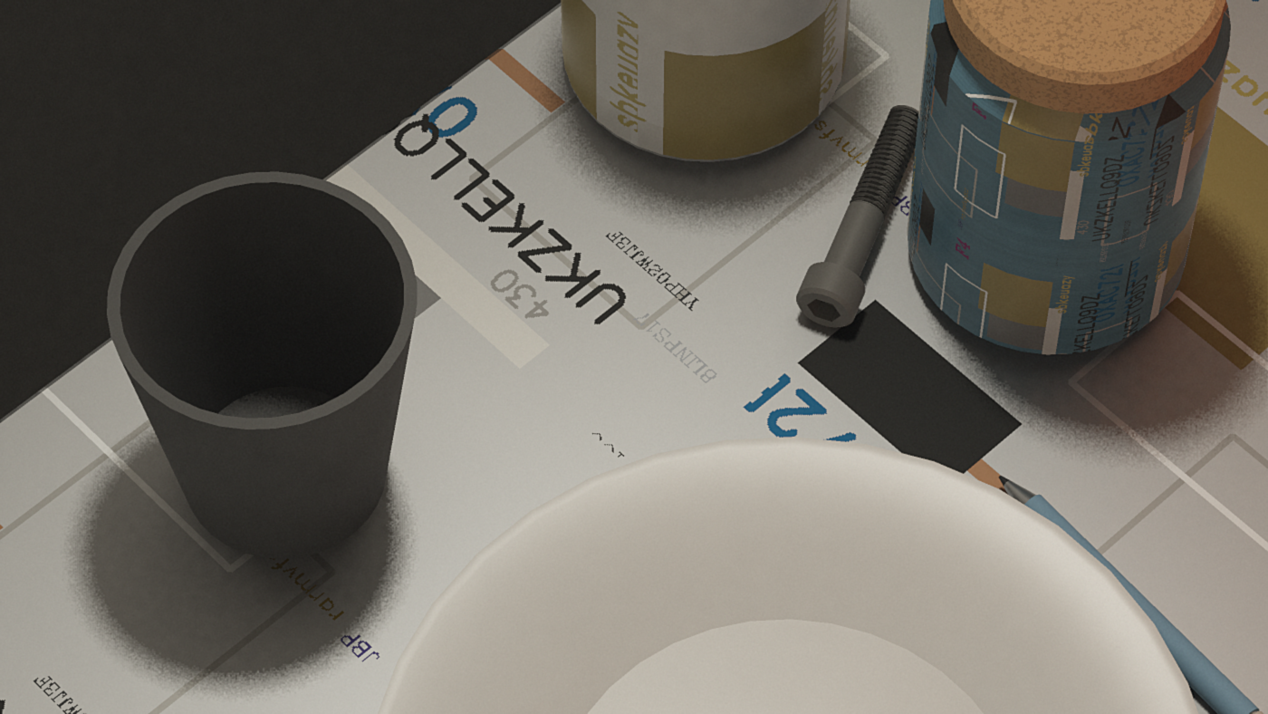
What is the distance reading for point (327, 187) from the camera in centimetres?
96.4

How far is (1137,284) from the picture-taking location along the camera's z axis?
1.005m

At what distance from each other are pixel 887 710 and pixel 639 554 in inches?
2.74

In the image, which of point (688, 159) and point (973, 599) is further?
point (688, 159)

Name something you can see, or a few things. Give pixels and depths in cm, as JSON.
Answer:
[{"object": "bolt", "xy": [859, 226], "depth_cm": 103.5}]

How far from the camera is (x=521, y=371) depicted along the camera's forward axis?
1026mm

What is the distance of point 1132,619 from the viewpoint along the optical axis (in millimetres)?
967

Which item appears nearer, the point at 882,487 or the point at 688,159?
the point at 882,487

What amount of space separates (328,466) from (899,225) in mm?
178

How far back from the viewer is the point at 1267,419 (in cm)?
101.9

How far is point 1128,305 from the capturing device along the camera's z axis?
1.012 metres

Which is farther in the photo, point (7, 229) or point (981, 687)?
point (7, 229)

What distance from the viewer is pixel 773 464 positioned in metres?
0.991

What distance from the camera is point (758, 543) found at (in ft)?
3.238

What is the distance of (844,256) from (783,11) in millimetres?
64

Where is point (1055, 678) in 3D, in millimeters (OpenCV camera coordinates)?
(99, 75, 967)

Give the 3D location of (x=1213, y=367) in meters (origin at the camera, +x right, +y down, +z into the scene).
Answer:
(0.144, 0.003, 1.028)

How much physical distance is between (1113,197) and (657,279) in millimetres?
131
